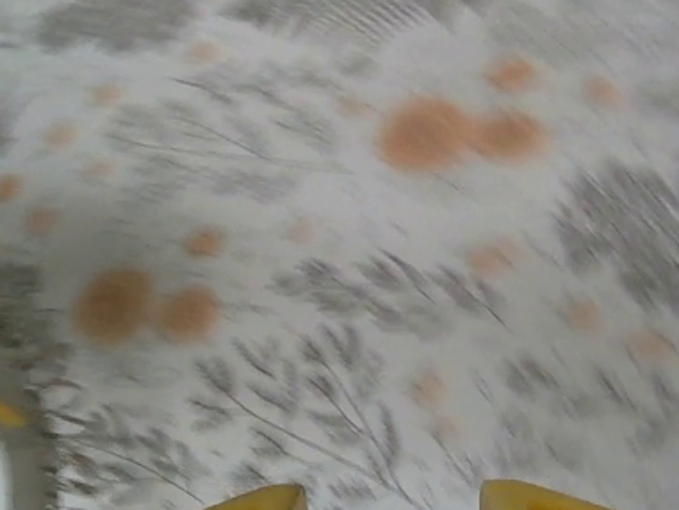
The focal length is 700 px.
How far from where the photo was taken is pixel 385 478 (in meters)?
0.27

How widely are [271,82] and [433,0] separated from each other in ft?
0.34

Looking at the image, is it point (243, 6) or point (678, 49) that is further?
point (243, 6)

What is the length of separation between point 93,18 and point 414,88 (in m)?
0.23

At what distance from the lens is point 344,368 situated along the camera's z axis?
0.976ft

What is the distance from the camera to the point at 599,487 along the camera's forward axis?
0.813 ft

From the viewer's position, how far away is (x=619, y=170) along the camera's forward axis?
0.31 metres

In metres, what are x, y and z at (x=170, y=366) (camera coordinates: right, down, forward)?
(-0.076, 0.050, 0.320)

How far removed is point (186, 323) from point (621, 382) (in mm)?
192

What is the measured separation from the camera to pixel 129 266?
0.35 metres

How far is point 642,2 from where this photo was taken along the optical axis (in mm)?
349

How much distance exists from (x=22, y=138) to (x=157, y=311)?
163 mm

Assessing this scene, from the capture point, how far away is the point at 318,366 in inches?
11.84

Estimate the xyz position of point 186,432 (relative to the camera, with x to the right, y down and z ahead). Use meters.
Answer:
(-0.065, 0.076, 0.303)

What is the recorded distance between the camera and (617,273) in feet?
0.93

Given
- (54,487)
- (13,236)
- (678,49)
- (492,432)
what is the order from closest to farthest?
(492,432) → (54,487) → (678,49) → (13,236)

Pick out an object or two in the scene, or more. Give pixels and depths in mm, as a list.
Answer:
- floral table (523,86): 343 mm

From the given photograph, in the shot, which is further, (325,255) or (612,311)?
(325,255)
